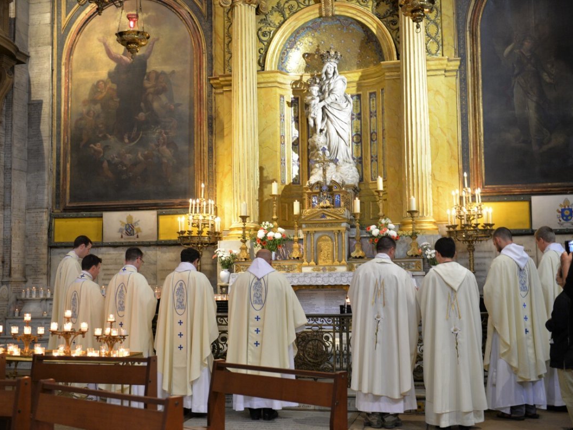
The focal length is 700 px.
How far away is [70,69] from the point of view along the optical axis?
15.7 m

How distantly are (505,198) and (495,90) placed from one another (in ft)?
7.13

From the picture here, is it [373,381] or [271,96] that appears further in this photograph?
[271,96]

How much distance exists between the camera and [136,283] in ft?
27.8

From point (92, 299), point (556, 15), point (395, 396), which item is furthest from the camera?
point (556, 15)

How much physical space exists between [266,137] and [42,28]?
5.77m

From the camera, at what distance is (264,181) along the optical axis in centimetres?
1488

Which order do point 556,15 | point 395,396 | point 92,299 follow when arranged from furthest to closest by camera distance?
point 556,15, point 92,299, point 395,396

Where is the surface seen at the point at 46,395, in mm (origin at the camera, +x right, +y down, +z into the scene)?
(-1341, 1007, 3910)

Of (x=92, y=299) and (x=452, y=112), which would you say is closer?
(x=92, y=299)

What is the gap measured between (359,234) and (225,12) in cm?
581

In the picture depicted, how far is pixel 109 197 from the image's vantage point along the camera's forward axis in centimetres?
1525

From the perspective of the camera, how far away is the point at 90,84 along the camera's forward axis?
15560mm

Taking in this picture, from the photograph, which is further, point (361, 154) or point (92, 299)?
point (361, 154)

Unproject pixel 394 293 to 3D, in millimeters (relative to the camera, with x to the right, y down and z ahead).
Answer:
(1138, 827, 7414)

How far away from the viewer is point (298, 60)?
15349 mm

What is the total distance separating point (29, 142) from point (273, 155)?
17.9 ft

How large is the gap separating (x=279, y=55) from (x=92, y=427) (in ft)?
40.7

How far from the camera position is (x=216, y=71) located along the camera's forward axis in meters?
15.0

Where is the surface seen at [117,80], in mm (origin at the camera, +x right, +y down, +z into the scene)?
(-3720, -2961, 15428)

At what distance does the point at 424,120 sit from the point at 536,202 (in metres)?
2.64

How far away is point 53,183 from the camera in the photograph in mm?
15440

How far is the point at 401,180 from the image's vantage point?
14.4m
